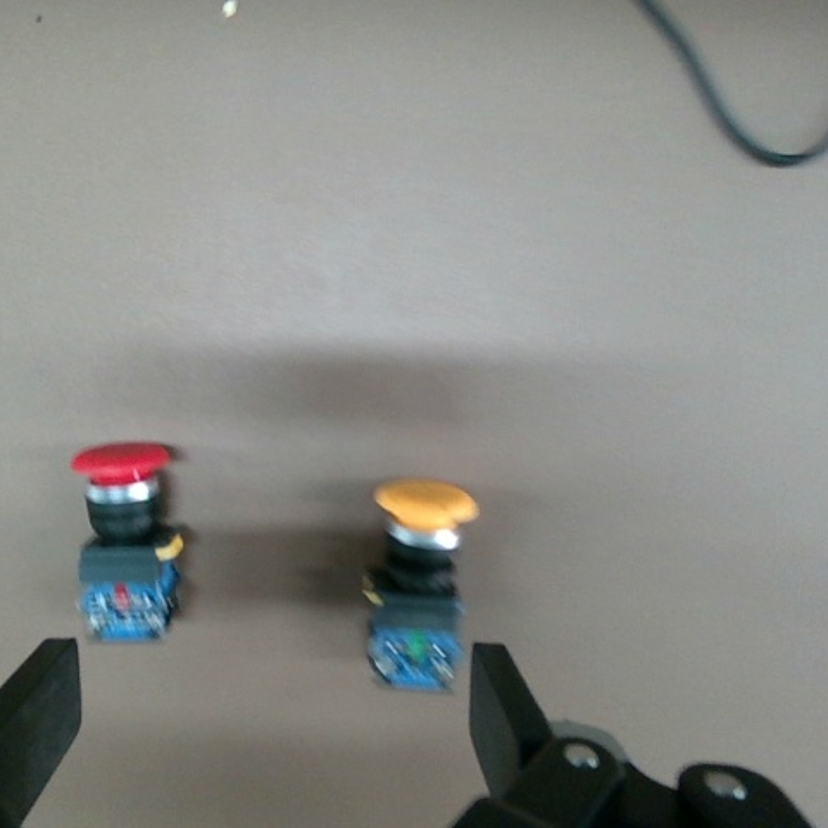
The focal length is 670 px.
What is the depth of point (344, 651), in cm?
30.2
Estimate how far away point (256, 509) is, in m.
0.29
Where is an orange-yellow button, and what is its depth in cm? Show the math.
Pixel: (418, 504)
Endpoints: (378, 504), (476, 504)
Size in pixels = 476 - 378 = 98 px
Physical size: about 3.9 cm
Depth = focal length * physical size / size in pixels = 670 * 3.9 / 98 = 26.7 cm
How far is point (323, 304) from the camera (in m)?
0.28
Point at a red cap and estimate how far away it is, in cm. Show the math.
Pixel: (116, 464)
Endpoints: (73, 467), (169, 461)
Size in pixels = sqrt((169 - 73)^2 + (467 - 461)^2) = 96 px
Physical size: about 3.7 cm
Depth = focal length * physical size / size in pixels = 670 * 3.7 / 96 = 25.8 cm
